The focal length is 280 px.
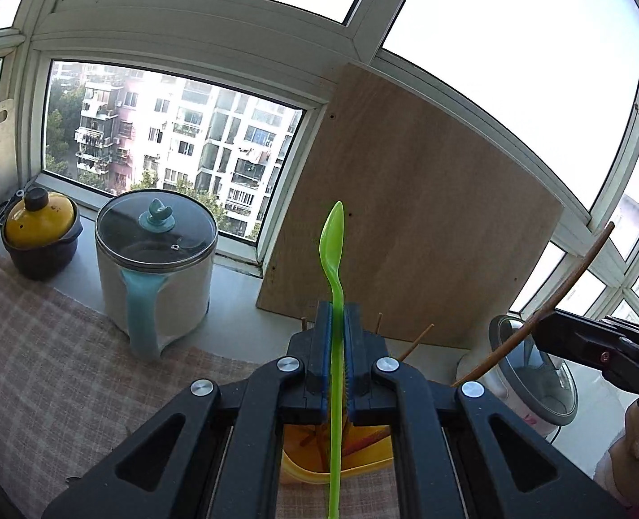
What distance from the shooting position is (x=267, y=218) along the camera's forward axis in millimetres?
516

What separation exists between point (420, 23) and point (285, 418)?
21.85 inches

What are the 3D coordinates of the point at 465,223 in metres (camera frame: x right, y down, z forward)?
(0.251, -0.059, 0.427)

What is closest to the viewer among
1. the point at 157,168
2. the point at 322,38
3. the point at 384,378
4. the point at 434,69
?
the point at 384,378

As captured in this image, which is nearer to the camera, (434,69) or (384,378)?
(384,378)

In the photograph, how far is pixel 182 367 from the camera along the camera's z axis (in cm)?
31.8

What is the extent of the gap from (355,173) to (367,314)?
0.833 ft

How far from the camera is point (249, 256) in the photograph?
542 mm

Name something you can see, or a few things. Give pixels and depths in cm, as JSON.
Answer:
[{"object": "green spoon", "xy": [333, 244], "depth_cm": 13.3}]

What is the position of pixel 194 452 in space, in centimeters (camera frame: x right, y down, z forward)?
(-2.9, 4.4, 4.6)

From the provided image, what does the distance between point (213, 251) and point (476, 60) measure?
1.863ft

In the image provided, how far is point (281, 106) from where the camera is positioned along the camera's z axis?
16.12 inches

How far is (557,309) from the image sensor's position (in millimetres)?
89

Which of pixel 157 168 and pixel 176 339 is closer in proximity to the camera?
pixel 176 339

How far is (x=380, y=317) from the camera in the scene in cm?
48.6

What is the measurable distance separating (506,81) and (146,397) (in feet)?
2.656

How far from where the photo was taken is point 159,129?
414 mm

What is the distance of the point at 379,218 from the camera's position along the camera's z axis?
1.344 feet
